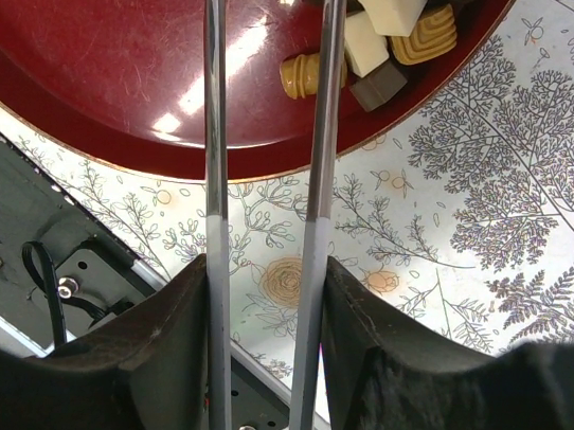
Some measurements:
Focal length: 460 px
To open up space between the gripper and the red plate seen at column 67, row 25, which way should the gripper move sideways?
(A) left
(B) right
B
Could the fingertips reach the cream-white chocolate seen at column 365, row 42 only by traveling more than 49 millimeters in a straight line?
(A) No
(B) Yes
B
